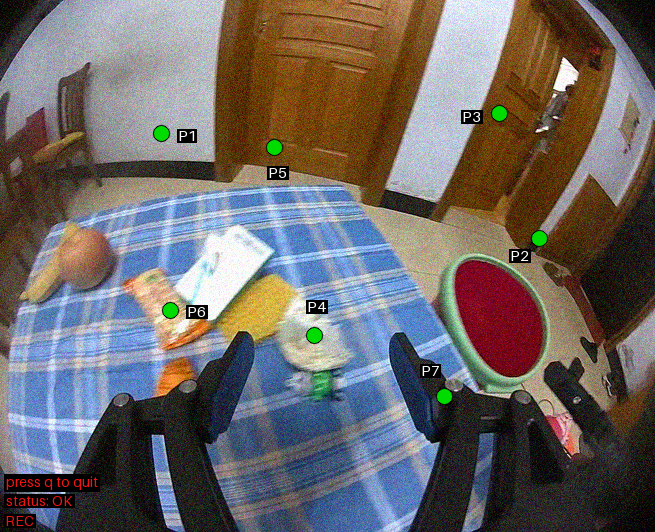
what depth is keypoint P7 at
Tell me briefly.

Roughly 6.9 cm from the viewpoint.

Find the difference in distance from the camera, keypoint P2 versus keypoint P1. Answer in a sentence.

Depth difference is 41.5 cm.

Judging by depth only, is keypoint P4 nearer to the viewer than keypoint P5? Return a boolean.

true

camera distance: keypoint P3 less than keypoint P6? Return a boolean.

false

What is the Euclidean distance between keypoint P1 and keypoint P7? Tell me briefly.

Just about 162.8 cm.

